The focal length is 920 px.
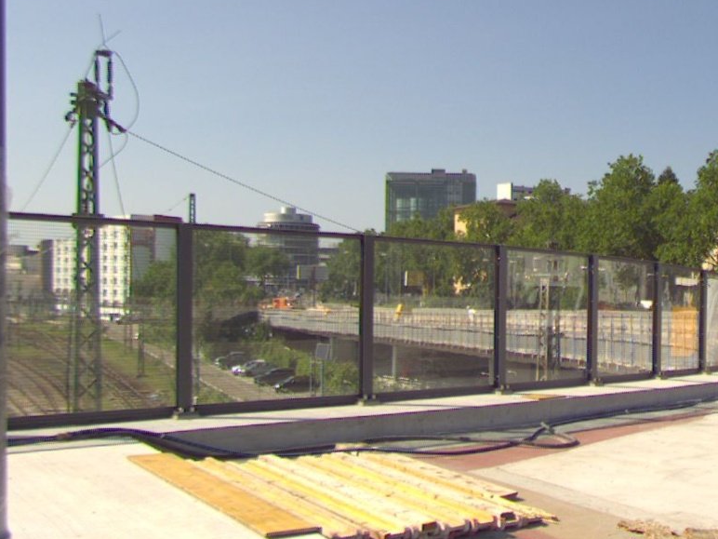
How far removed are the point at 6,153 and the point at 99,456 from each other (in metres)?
3.67

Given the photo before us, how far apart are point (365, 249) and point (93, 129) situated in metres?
11.5

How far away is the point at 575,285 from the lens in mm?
69549

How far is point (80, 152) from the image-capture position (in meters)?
20.2

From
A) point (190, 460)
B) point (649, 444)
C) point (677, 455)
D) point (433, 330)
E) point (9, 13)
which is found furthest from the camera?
point (433, 330)

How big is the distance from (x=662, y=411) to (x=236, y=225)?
604 centimetres

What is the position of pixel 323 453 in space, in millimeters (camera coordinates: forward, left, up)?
(8852, 301, -1660)

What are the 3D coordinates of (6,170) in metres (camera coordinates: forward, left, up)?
(4.36, 1.45, 0.40)

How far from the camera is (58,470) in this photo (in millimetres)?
7008

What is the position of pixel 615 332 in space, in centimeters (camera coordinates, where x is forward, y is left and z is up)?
(3964, -1130, -271)

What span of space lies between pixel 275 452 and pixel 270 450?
0.17 ft

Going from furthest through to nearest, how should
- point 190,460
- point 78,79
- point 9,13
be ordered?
1. point 78,79
2. point 190,460
3. point 9,13

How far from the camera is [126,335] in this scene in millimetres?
9267

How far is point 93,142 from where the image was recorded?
20.3 meters

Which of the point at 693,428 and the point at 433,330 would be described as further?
the point at 433,330

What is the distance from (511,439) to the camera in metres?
9.40

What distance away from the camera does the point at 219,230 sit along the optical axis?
961 cm

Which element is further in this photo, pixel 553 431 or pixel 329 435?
pixel 553 431

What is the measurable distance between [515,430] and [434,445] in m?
1.32

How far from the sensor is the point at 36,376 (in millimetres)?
8787

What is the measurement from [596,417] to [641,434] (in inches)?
51.3

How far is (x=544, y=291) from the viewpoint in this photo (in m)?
28.4

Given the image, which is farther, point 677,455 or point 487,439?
point 487,439
